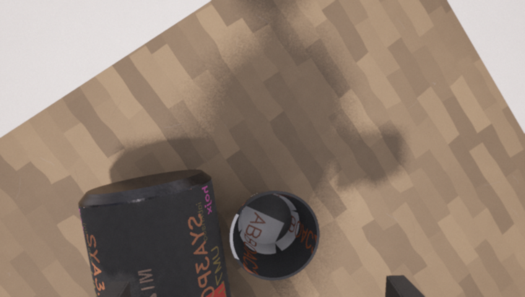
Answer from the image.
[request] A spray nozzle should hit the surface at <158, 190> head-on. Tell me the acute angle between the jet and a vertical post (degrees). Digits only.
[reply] 48
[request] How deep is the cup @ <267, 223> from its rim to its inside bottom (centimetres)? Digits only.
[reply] 3.5
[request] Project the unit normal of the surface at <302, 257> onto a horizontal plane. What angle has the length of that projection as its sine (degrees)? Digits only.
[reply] 81
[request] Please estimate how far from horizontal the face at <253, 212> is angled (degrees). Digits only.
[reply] 0
